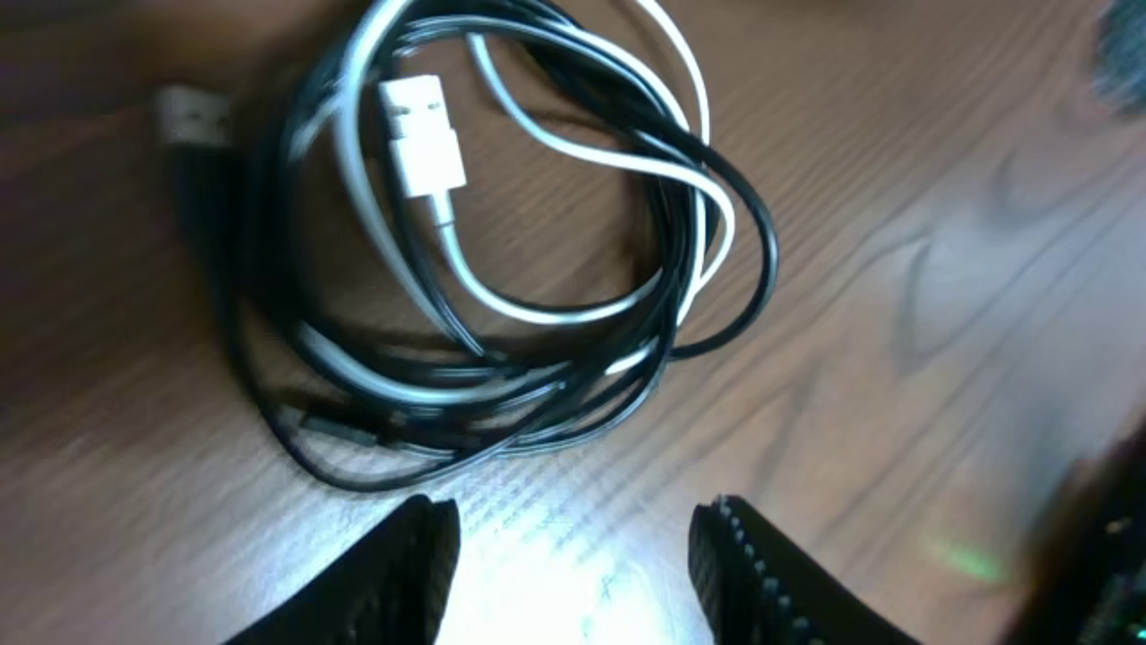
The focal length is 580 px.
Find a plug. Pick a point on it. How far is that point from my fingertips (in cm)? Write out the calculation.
Where the fingertips would meet: pixel (571, 529), depth ≈ 9.5 cm
Plug: pixel (423, 146), depth ≈ 15.0 cm
Forward = object depth − fingertip depth = 15.0 − 9.5 = 5.5 cm
Right of the fingertips ≈ -3.9 cm
Down from the fingertips ≈ -8.0 cm
Distance = √(forward² + right² + down²) = √(5.5² + (-3.9)² + (-8.0)²) = 10.5 cm
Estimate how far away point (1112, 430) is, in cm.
33.2
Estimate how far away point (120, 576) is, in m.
0.131
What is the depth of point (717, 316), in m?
0.204
